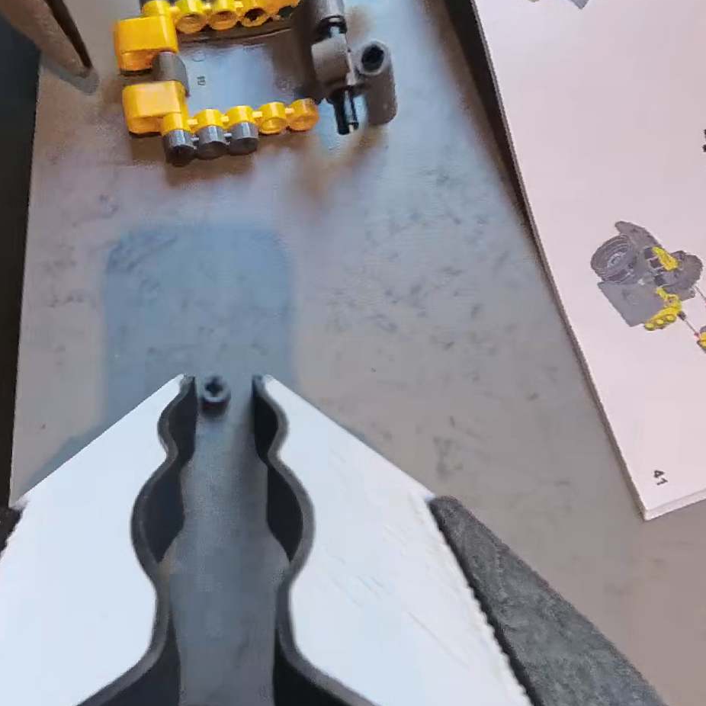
Measured in 3D, the distance from the surface at 692,261 to the small dark pin at 213,392 is one hundred twenty-seven millimetres.
The actual distance between the surface at 372,252 and the surface at 338,46 is close to forty-seven millimetres.
A string stretched from the surface at 145,338 to the surface at 446,422 would measure eighty millimetres.
The real-world distance between the surface at 533,556 and the surface at 642,396 is approximately forty-nine millimetres.
Along the camera's viewing axis, the surface at 533,556 is one hundred sixty-one millimetres out.
